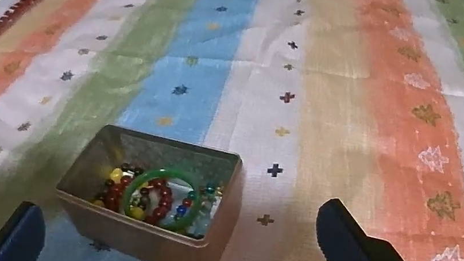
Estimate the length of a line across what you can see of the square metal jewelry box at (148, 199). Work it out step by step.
True size ~ 11.0 cm
Edge pixels: (130, 254), (168, 139)
Size in the image = sqrt((168 - 130)**2 + (254 - 139)**2) = 121 px
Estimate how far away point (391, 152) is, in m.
0.346
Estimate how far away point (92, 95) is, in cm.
48.2
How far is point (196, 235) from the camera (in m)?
0.305
